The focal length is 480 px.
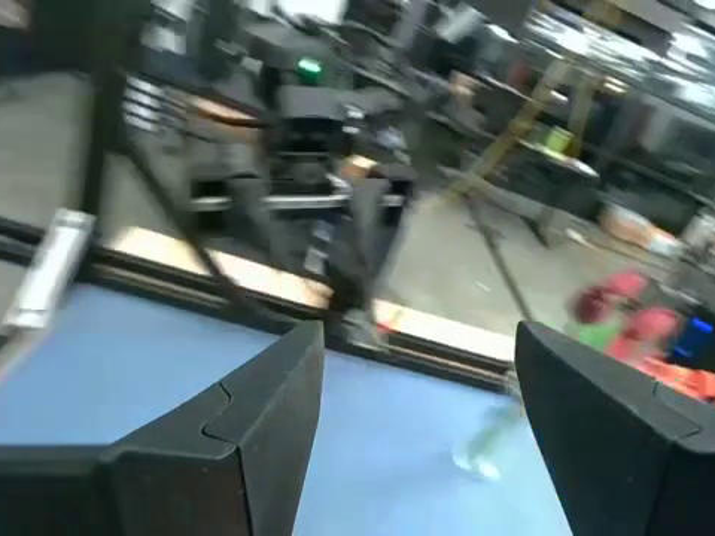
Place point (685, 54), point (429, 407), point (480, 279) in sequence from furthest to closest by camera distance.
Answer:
point (685, 54) → point (480, 279) → point (429, 407)

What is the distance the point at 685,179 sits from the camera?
4.470 meters

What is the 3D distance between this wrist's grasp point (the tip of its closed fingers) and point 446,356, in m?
0.725

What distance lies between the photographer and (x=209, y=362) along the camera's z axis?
639 millimetres

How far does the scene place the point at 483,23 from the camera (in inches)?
159.99

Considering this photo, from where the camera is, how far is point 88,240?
66.2 centimetres

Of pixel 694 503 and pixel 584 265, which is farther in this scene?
pixel 584 265

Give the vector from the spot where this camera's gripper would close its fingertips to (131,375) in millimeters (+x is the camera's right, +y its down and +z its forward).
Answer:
(-280, 109, 472)

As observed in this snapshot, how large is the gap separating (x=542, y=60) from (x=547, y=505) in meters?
4.391

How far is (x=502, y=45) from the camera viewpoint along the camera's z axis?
4.133 m

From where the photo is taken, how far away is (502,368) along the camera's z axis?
0.832 m

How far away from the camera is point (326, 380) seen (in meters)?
0.683

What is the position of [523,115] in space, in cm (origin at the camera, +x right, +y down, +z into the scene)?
(150.7, -138.4, 427.8)

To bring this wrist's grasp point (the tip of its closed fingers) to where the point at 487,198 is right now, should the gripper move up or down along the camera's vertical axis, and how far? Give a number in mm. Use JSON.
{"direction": "up", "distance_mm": 704}

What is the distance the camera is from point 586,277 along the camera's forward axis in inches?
161.19

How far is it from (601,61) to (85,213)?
468.5cm

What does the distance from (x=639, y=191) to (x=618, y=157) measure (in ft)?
1.373

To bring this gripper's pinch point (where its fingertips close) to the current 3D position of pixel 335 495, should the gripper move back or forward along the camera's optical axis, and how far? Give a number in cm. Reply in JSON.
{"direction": "forward", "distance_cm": 42.2}

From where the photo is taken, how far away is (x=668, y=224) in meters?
4.665

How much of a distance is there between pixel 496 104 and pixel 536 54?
0.550 meters

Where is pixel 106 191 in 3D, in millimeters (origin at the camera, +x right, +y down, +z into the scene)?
(-321, -99, 637)

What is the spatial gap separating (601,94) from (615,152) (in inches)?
22.71

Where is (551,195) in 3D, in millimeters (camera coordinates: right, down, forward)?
(1931, -717, 4678)

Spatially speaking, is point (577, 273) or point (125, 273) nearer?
point (125, 273)

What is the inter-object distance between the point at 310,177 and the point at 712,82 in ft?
17.020

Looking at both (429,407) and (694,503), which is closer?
(694,503)

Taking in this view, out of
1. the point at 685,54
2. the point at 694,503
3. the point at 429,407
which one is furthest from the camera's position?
the point at 685,54
